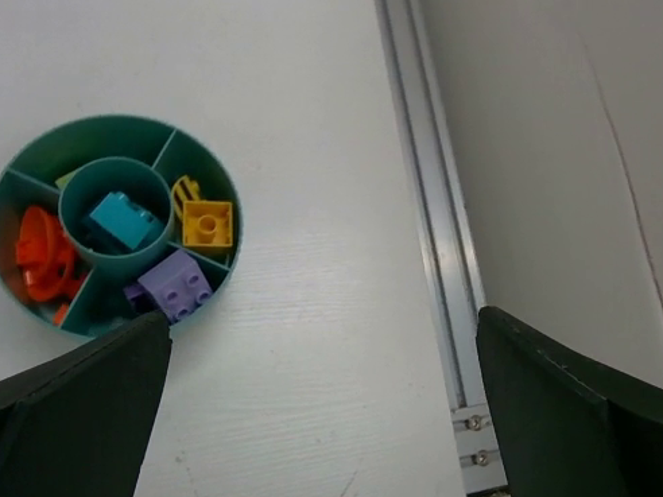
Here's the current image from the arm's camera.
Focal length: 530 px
Q: From the camera's point of view, which is nearer: the spot at pixel (375, 419) or the spot at pixel (326, 127)?
A: spot at pixel (375, 419)
Q: Distance of the spot at pixel (278, 253) from the lens? I need it in millimetres.
A: 448
Q: Estimate how far the spot at pixel (431, 342) lies from the spot at pixel (326, 127) in the physical scene. I need it in millimetres.
A: 218
Q: Okay, the spot at pixel (229, 123) versus the spot at pixel (593, 51): which one's closer to the camera?
A: spot at pixel (593, 51)
